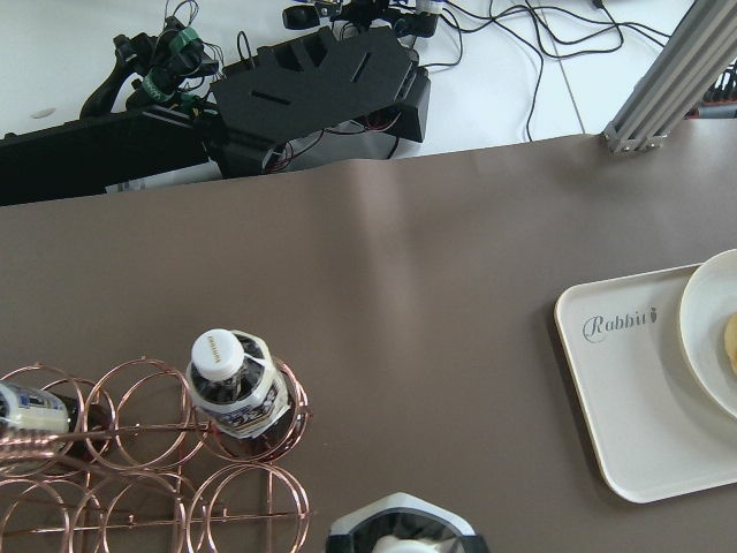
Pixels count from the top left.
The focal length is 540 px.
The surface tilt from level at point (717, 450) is 1°.
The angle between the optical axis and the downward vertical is 22°.
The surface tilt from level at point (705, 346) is 0°.
